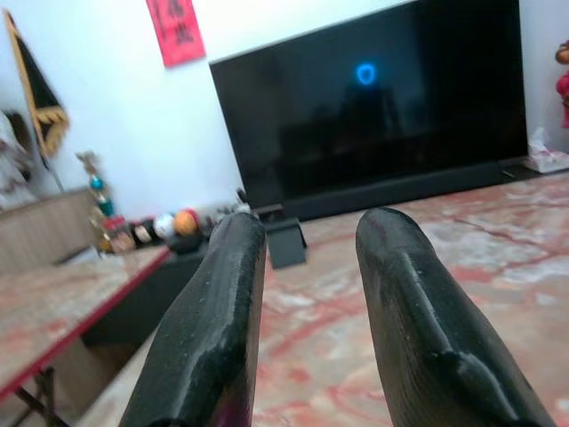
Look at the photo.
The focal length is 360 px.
Between the point at [287, 396] and the point at [316, 327], the one lying at greater depth is the point at [316, 327].
The distance from the camera to the point at [547, 168] is 111.5 cm.
Comparing the point at [531, 140] with the point at [504, 249], the nearer to the camera is the point at [504, 249].
The point at [540, 160] has a depth from the camera of 111.4 cm.
The point at [391, 268] appears at a camera distance of 7.4 cm.
The segment joining the point at [287, 396] and the point at [504, 249] has a length of 34.5 cm.
The distance of the point at [540, 160] from the point at [547, 168] is about 3.2 cm.
